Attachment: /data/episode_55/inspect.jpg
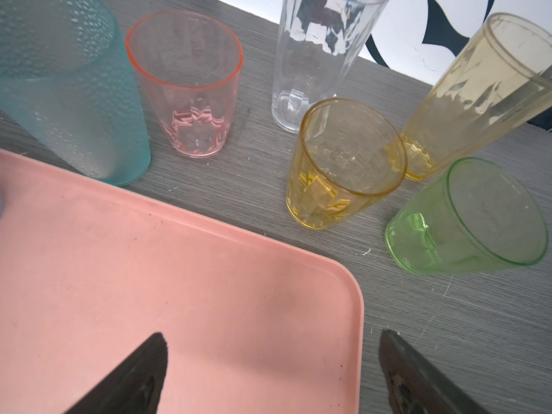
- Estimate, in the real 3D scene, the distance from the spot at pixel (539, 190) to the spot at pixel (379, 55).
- 0.310 m
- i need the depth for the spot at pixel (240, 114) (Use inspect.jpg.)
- 0.279 m
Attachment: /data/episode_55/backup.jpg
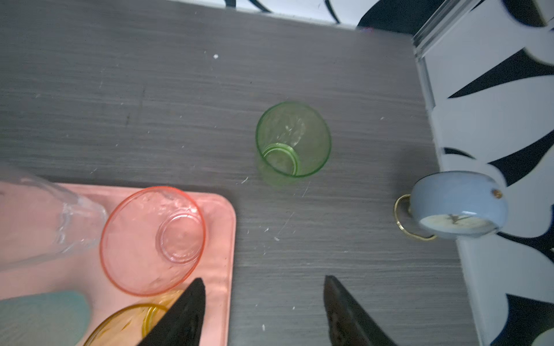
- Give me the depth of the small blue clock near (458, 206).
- 0.220 m
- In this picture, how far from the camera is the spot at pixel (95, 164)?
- 0.263 m
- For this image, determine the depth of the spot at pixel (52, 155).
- 0.260 m
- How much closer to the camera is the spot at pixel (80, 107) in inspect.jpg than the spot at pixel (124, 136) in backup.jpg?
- 0.145 m
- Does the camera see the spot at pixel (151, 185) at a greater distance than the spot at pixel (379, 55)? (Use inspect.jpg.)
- no
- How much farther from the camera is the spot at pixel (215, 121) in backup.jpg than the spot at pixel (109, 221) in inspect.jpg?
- 0.104 m
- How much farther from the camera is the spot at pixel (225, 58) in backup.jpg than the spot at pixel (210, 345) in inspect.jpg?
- 0.160 m
